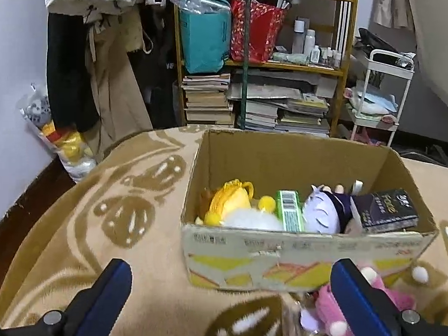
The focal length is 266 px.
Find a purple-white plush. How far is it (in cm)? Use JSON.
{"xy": [323, 209], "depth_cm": 28.6}
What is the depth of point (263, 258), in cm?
21.9
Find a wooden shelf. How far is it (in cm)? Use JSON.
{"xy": [292, 66], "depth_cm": 94.7}
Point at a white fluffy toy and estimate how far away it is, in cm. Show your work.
Location: (253, 219)
Edges: (225, 217), (278, 220)
Apparent span = √((278 − 225)² + (220 − 217)²) = 53 px
Physical span ≈ 4.7 cm
Distance from the camera = focal length × physical span ÷ apparent span = 266 × 4.7 ÷ 53 = 23.6 cm
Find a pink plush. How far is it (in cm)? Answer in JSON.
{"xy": [326, 307], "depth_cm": 21.5}
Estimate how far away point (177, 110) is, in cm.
112.0
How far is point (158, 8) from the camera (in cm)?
91.8
